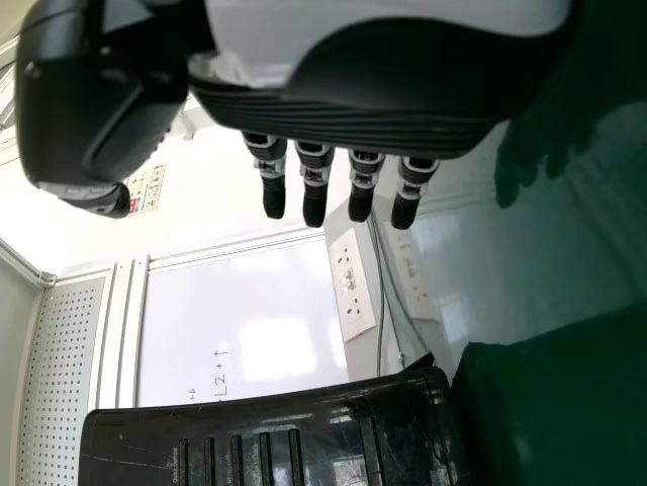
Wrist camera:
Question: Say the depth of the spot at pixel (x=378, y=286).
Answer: 772 mm.

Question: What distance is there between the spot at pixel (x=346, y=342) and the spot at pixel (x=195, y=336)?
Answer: 393 mm.

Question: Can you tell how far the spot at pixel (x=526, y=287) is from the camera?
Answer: 121 mm.

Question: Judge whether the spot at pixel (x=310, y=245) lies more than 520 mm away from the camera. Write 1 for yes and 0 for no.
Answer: 1

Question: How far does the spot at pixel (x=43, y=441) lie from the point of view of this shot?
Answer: 692 mm.

